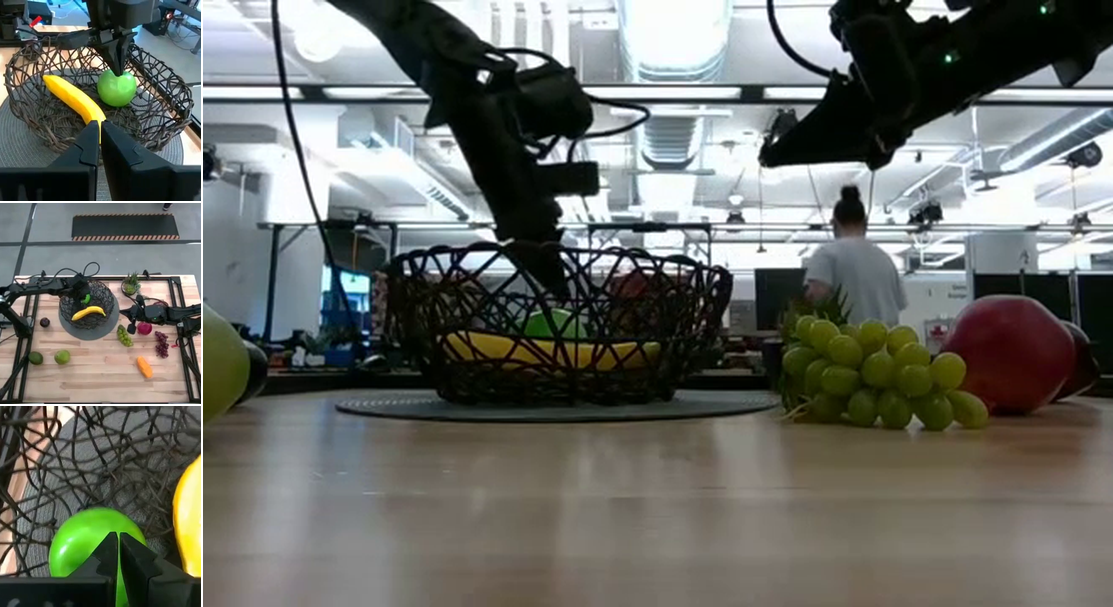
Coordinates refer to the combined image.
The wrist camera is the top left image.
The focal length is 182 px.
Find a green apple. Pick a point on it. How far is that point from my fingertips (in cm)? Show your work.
Where the fingertips would meet: pixel (104, 129), depth ≈ 10.9 cm
Green apple: pixel (117, 88), depth ≈ 35.7 cm
Forward = object depth - fingertip depth = 35.7 - 10.9 = 24.8 cm
Right of the fingertips ≈ 5.0 cm
Down from the fingertips ≈ -3.8 cm
Total distance = √(forward² + right² + down²) = √(24.8² + 5.0² + (-3.8)²) = 25.6 cm
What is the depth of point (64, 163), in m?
0.060
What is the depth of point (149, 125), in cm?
35.8
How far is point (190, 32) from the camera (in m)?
3.347
